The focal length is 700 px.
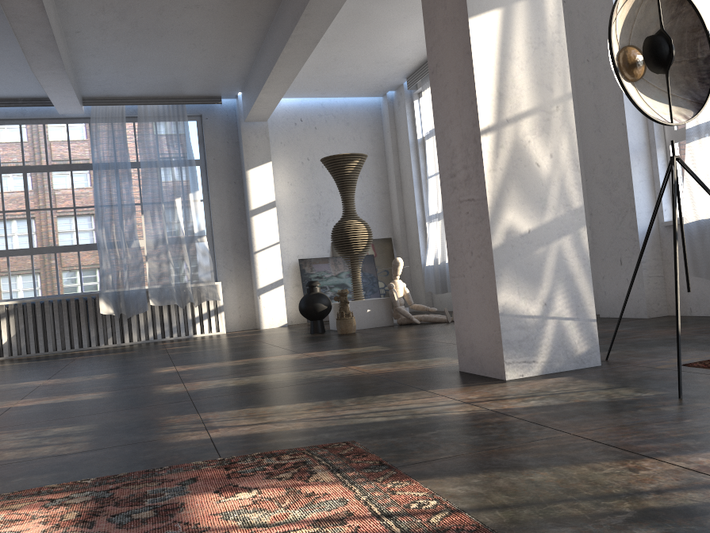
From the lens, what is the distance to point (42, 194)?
37.1 ft

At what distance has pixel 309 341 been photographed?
26.0 feet

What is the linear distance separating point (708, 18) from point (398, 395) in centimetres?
440

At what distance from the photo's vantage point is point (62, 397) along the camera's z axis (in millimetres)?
4948

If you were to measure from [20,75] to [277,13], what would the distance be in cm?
403

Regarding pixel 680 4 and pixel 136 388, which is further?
pixel 136 388

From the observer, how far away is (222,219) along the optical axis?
39.7 ft

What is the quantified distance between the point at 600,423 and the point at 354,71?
957cm

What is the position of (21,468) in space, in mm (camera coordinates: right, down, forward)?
(-1277, 773, 2734)

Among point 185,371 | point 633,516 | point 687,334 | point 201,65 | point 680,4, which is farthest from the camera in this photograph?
point 201,65

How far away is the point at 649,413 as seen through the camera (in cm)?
251

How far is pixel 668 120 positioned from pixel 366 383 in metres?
2.12

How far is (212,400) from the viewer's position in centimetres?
402

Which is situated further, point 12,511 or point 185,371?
point 185,371

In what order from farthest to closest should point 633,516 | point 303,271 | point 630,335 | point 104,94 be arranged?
point 303,271 → point 104,94 → point 630,335 → point 633,516

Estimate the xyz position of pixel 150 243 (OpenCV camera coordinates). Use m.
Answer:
(-3.28, -0.37, 11.38)

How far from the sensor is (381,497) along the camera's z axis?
1.85m

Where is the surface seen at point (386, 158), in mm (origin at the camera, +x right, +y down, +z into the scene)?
(587, -1996, 12982)

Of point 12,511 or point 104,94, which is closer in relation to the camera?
point 12,511

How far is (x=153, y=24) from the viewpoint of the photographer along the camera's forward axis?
860 cm

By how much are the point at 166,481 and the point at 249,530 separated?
0.63 meters

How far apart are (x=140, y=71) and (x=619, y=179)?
23.0 feet

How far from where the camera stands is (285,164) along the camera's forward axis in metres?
12.5
